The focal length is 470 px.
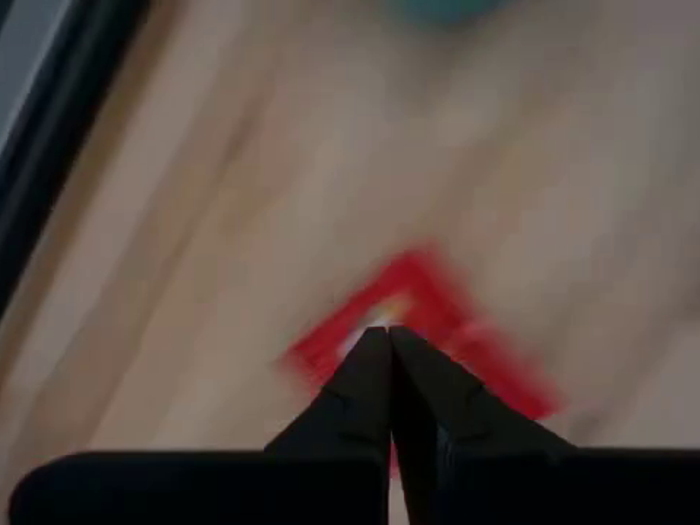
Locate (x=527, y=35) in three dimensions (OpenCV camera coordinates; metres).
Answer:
(0.068, -0.087, 0.183)

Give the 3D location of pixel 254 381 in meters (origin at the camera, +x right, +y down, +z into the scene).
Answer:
(-0.041, 0.051, 0.201)

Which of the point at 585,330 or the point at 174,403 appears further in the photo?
the point at 174,403

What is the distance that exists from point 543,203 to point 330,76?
0.10 meters

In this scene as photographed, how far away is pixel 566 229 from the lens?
18.2 cm

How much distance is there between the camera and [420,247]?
0.620 ft

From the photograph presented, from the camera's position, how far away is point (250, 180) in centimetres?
20.0

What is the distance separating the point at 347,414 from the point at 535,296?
139 mm

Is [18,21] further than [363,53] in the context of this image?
Yes

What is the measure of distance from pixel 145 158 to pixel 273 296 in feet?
0.28

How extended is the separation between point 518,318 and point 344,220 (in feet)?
0.26

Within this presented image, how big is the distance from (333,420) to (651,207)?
0.545 ft

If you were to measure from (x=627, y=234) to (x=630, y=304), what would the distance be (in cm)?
2.6

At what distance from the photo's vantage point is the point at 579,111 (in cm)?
18.0

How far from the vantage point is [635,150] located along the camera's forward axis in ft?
0.58

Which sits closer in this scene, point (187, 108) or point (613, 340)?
point (613, 340)

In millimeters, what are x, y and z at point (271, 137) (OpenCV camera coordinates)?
(-33, -52, 198)

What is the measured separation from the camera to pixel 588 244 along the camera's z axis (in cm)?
18.1

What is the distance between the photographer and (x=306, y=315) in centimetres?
19.7

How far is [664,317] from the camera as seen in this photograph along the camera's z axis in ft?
0.58

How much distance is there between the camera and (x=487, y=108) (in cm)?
18.5
